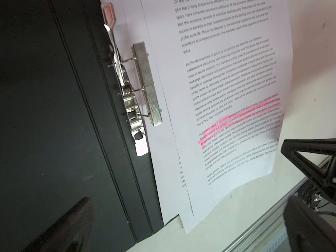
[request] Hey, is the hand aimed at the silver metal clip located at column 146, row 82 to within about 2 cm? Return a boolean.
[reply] false
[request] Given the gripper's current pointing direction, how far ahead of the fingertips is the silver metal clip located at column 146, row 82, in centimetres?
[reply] 9.2
